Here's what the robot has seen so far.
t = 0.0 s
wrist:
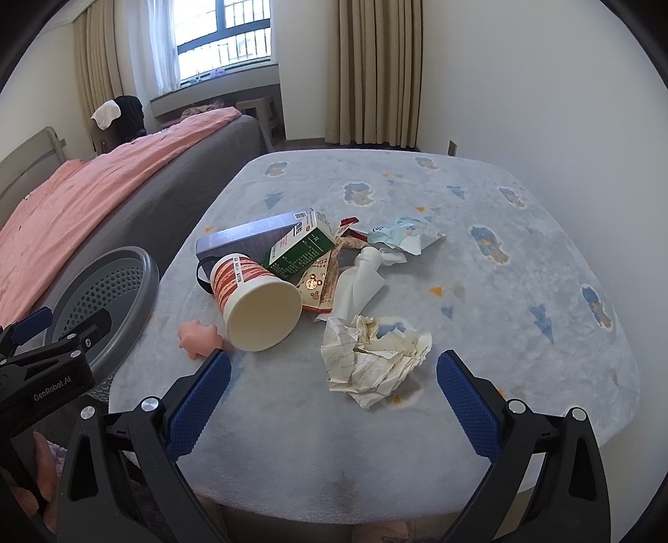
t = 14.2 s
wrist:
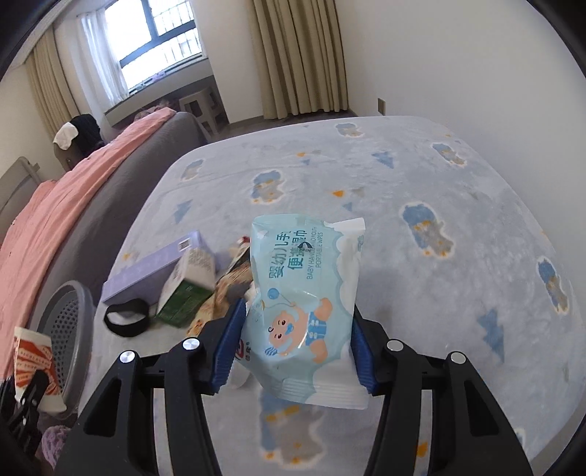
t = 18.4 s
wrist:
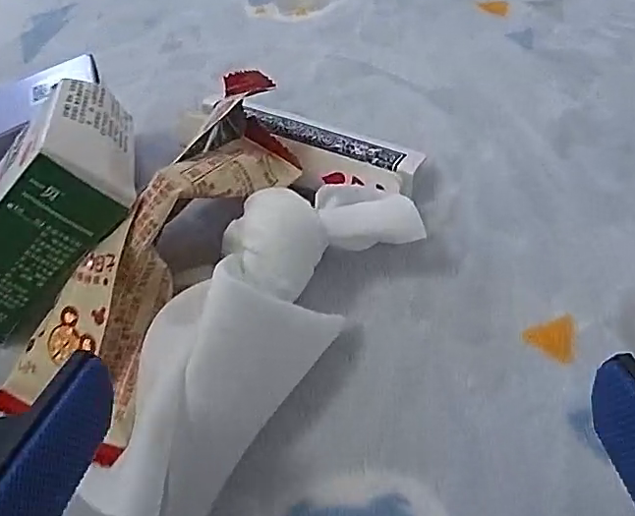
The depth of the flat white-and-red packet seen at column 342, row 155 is 0.2 m.
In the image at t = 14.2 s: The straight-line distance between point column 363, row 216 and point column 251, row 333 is 0.2 m.
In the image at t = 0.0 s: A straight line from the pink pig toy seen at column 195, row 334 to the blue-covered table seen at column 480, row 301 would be 0.3 m long.
